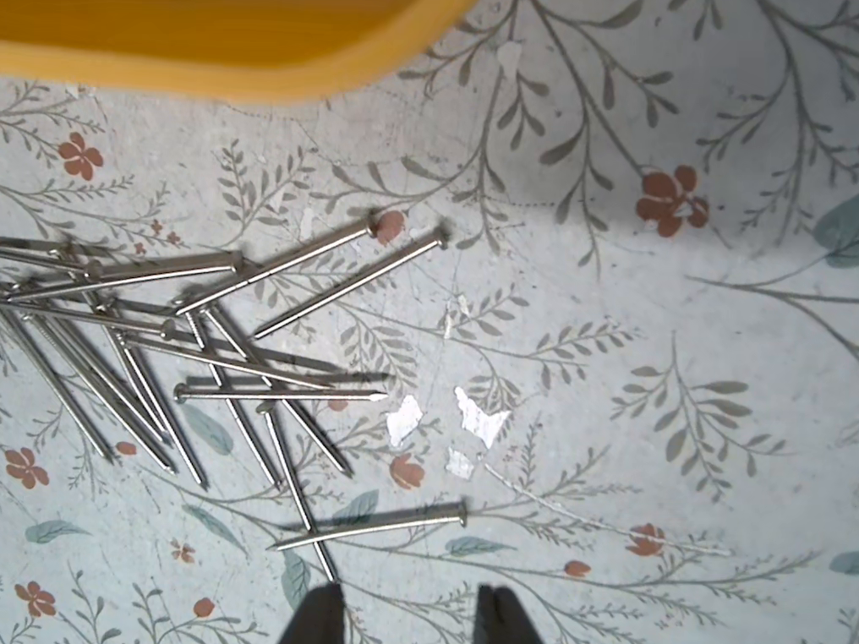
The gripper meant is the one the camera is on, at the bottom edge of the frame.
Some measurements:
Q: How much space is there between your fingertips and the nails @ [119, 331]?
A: Approximately 150 mm.
